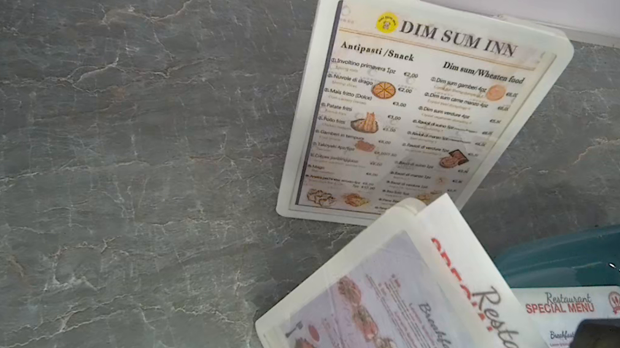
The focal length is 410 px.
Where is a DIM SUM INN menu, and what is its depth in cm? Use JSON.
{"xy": [412, 101], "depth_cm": 29.5}
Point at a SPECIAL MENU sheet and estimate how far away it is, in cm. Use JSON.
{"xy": [469, 286], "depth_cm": 17.1}
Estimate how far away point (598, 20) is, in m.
0.627
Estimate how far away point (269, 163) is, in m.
0.404
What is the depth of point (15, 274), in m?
0.311
